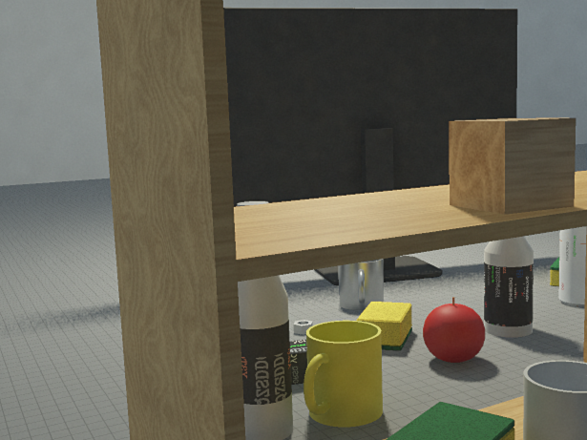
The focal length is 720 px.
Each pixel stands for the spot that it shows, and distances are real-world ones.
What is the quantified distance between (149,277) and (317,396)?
332 millimetres

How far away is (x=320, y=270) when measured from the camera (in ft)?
4.614

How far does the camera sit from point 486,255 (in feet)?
3.268

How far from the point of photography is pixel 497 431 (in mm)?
588

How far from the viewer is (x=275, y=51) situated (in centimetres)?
130.4

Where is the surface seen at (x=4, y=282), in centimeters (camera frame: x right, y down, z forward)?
(-57.6, 12.4, 146.5)

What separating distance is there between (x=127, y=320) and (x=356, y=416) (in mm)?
302

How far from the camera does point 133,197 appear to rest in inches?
18.82

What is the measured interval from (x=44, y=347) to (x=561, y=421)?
72.7cm

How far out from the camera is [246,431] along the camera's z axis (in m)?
0.704

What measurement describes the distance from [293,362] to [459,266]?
2.222 feet

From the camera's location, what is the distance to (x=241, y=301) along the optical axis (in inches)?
26.99

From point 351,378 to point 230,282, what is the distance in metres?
0.388

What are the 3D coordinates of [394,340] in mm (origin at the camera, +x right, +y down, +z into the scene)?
(133, 158, 949)

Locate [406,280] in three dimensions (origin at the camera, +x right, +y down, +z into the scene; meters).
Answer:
(0.209, 0.112, 1.338)

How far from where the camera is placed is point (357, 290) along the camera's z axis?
114.7 cm

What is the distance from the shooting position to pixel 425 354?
36.70 inches
